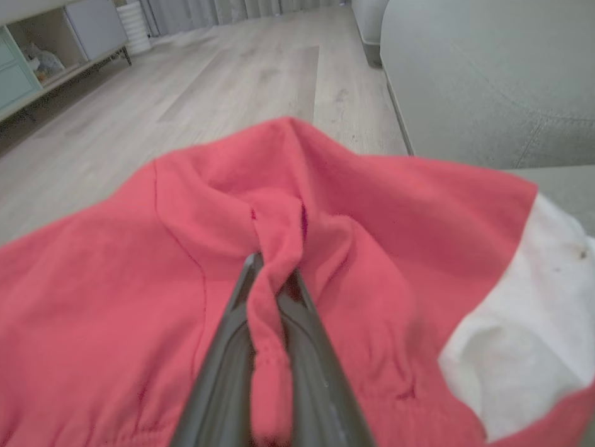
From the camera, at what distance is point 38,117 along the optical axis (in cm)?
172.5

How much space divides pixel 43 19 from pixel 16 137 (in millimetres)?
779

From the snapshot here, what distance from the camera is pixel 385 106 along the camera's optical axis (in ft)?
3.937

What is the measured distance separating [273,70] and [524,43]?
1.414 m

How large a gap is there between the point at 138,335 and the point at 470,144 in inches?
18.64

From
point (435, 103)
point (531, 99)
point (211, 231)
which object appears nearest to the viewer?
point (211, 231)

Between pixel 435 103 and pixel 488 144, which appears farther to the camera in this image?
pixel 435 103

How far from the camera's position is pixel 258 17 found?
2948 millimetres

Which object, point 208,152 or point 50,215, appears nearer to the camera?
point 208,152

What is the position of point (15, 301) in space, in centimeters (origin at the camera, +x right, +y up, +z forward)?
(-12.6, -3.5, 12.2)

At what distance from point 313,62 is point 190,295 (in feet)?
5.998

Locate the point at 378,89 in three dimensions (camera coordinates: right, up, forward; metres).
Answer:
(0.331, 0.552, 1.322)

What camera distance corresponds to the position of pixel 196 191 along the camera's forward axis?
127mm

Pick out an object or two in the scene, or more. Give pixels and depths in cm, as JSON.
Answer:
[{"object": "red garment", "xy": [401, 218], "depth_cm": 12.9}]

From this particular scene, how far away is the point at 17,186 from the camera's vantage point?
3.658 ft

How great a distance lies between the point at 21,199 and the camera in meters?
1.037

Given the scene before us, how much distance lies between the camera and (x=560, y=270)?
116mm

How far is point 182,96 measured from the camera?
1594mm
